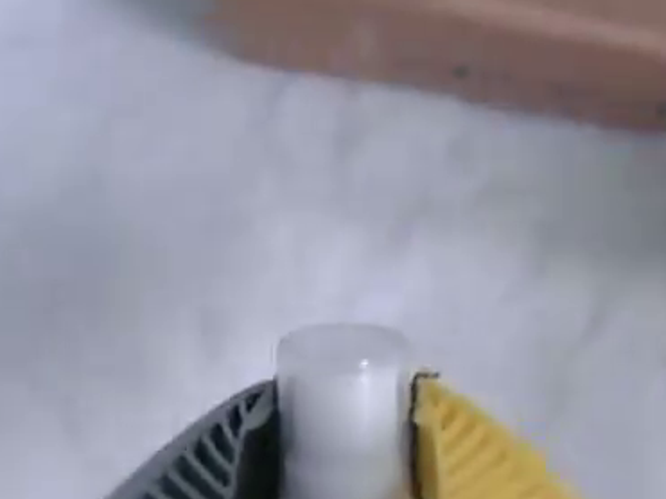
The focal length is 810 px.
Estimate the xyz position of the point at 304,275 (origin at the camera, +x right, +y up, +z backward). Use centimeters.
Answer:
(-0.6, -0.6, -17.6)

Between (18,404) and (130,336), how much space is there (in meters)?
0.03

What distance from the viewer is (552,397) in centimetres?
18.2

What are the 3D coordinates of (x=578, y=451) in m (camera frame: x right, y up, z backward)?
(0.056, -0.046, -0.182)

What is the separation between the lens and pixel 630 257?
0.18 m

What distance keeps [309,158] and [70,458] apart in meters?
0.08

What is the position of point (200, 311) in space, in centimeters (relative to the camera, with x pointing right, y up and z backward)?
(-2.9, -1.3, -17.6)

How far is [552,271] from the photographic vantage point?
18.2cm

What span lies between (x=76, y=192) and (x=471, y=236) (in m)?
0.09

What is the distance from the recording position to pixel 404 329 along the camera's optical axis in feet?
0.59

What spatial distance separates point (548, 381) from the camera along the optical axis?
0.18m

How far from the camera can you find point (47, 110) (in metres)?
0.18

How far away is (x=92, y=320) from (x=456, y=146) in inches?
3.48

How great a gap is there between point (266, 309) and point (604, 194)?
80mm

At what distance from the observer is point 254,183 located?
177 mm

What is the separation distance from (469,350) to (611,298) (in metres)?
0.04

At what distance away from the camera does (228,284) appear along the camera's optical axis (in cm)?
17.6

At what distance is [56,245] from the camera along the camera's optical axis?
0.577ft
